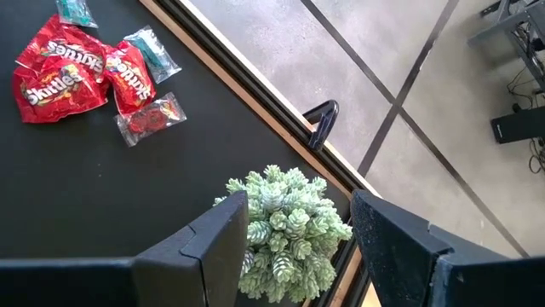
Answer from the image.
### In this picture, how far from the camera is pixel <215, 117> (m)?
0.40

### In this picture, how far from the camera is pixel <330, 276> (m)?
0.30

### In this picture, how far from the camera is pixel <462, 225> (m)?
2.16

